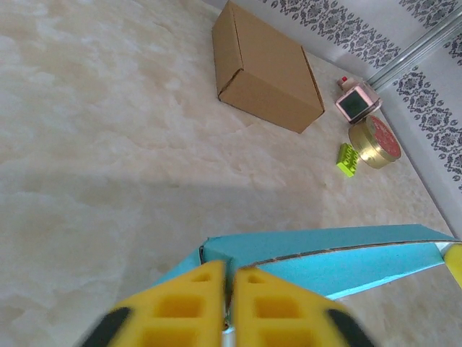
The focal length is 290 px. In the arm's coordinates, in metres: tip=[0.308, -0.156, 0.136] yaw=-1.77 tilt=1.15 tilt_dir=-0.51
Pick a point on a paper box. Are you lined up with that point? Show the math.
Paper box: at (325, 253)
Spot straight below the gripper: (113, 321)
Error right in the image ≈ 0.046 m
Error up in the image ≈ 0.016 m
Image right, in the arm's axes = (cos(yaw), sin(yaw)) = (cos(-1.77), sin(-1.77)) = (-0.198, -0.980)
Image up, in the arm's axes = (-sin(yaw), cos(yaw)) = (0.980, -0.198)
Move = error right · image right + error up · image up = 0.046 · (-0.198, -0.980) + 0.016 · (0.980, -0.198) = (0.007, -0.048) m
Goal = tip + move = (0.308, -0.156) + (0.007, -0.048) = (0.315, -0.204) m
Distance to move = √(0.007² + (-0.048)²) = 0.049 m
Lined up (within 0.02 m)? 0.049 ≥ 0.02, so no
